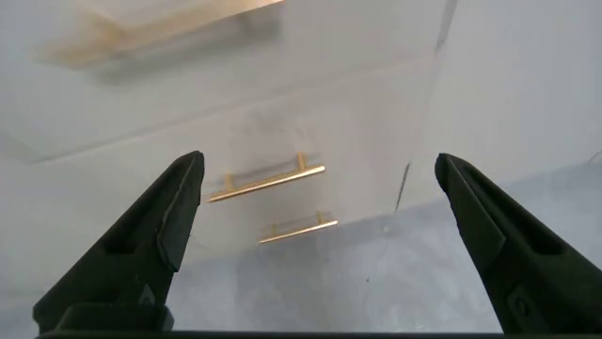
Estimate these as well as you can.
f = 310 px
How far into the scene is pixel [249, 180], counting from the camera?
A) 46.4 cm
B) 80.5 cm
C) 242.2 cm
D) 139.6 cm
A
Q: distance between pixel [95, 266] and pixel [289, 142]?
A) 34.5 cm
B) 19.4 cm
A
Pixel [427, 289] is how far from pixel [62, 100]?
A) 78.4 cm
B) 39.4 cm
A
